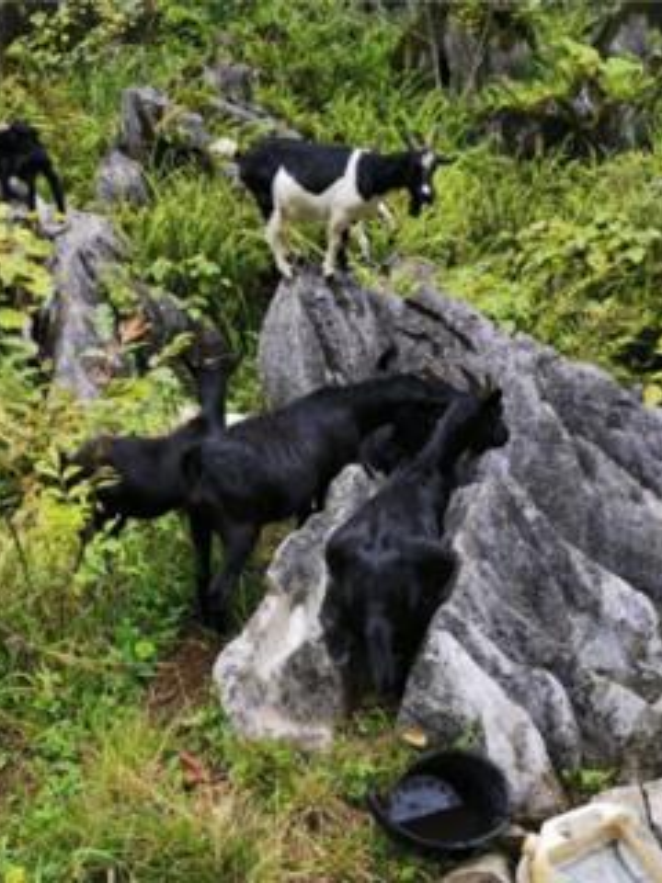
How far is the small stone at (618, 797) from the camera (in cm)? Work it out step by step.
Opposite edges: (591, 798), (649, 824)
Real size ≈ 21.0 cm
Size in pixels = √((649 − 591)² + (824 − 798)²) = 64 px
Focal length ≈ 1220 px
Depth = focal length × real size / size in pixels = 1220 × 21.0 / 64 = 400.3 cm
